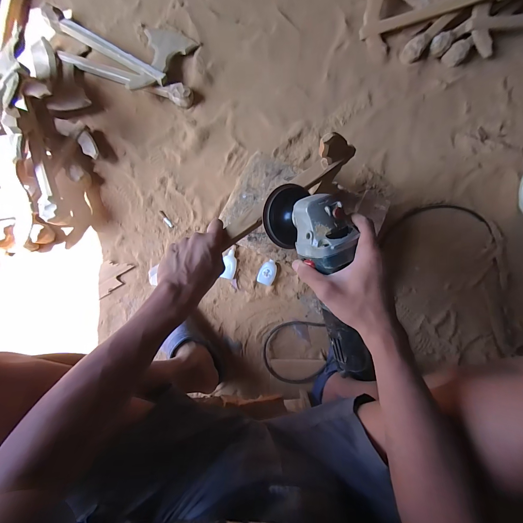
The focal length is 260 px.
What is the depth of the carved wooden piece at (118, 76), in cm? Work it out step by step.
Edges: (57, 51), (193, 100)
Actual span ≈ 40.6 cm
Span in pixels = √((193 - 57)² + (100 - 51)²) = 145 px
Depth = focal length × actual span / span in pixels = 260 × 40.6 / 145 = 72.8 cm
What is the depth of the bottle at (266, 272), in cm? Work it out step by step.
Edges: (272, 260), (263, 284)
Actual span ≈ 7.2 cm
Span in pixels = √((272 - 263)² + (284 - 260)²) = 26 px
Depth = focal length × actual span / span in pixels = 260 × 7.2 / 26 = 72.0 cm
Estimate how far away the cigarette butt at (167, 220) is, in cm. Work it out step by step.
Edges: (159, 211), (173, 228)
Actual span ≈ 6.2 cm
Span in pixels = √((173 - 159)² + (228 - 211)²) = 22 px
Depth = focal length × actual span / span in pixels = 260 × 6.2 / 22 = 73.3 cm
